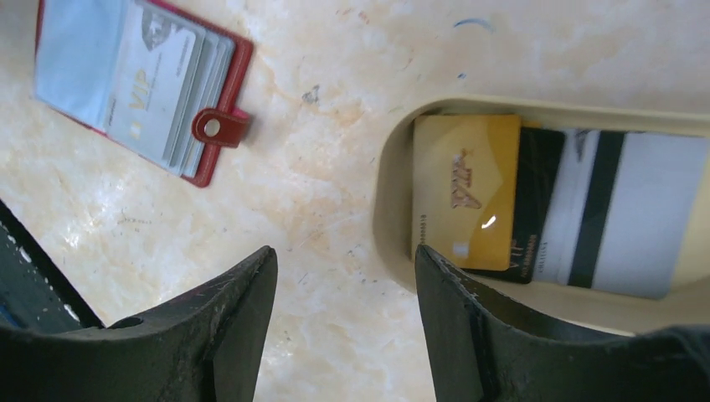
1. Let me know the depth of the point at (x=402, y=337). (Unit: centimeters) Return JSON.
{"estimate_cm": 24.2}
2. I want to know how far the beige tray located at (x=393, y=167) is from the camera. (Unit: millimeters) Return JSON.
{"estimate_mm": 203}
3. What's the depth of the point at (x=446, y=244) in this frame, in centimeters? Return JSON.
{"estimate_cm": 20.9}
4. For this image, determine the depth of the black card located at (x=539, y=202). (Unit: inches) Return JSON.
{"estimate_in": 7.8}
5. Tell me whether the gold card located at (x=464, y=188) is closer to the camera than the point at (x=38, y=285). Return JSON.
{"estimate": true}
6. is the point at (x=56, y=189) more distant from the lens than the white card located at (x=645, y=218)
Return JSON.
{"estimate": true}
